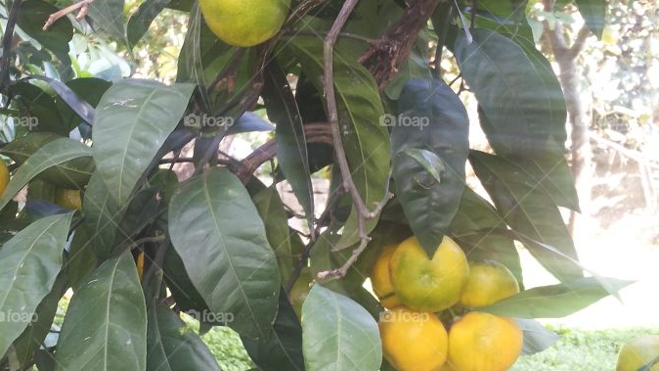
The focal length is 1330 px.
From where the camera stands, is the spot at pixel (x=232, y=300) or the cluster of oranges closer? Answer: spot at pixel (x=232, y=300)
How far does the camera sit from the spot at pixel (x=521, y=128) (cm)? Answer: 89.3
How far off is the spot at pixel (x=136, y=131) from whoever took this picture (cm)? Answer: 77.4
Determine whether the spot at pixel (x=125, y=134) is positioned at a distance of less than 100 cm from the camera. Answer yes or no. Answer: Yes.
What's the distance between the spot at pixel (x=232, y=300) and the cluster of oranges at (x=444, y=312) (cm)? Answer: 19.5
